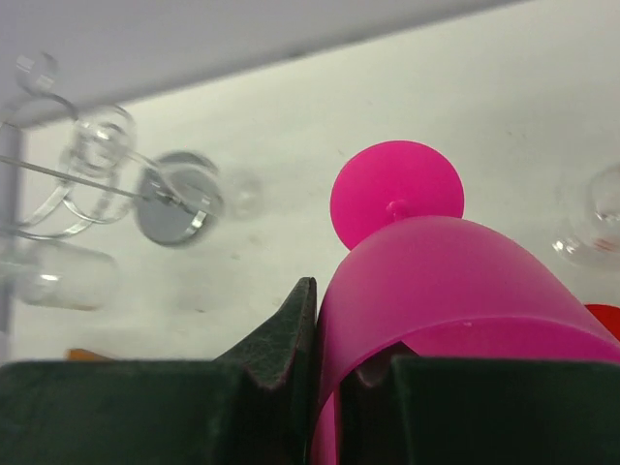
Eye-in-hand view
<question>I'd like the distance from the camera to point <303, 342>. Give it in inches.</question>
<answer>~3.6 in</answer>
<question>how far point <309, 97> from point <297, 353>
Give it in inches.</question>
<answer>~21.9 in</answer>
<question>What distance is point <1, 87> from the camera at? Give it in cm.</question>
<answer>~67.9 cm</answer>
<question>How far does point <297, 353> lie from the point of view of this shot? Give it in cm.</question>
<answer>~8.3 cm</answer>
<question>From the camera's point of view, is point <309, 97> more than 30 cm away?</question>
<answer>yes</answer>
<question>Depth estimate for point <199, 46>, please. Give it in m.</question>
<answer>~0.593 m</answer>
